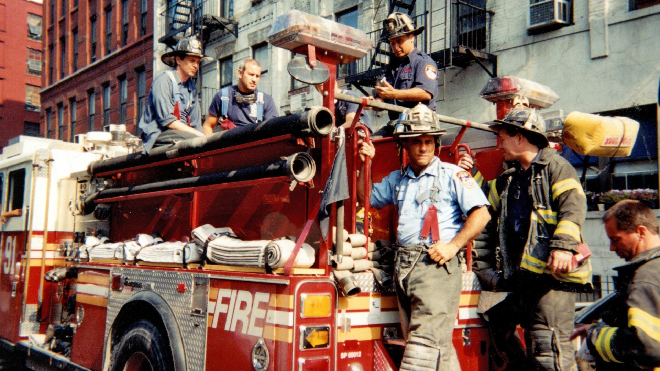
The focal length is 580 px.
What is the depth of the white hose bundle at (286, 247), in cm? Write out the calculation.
Edge pixels: (265, 253), (314, 252)
Actual size ≈ 27.4 cm
Size in the image = √((314 − 265)² + (253 − 252)²) = 49 px
Depth = focal length × actual size / size in the image = 580 × 27.4 / 49 = 324.3 cm
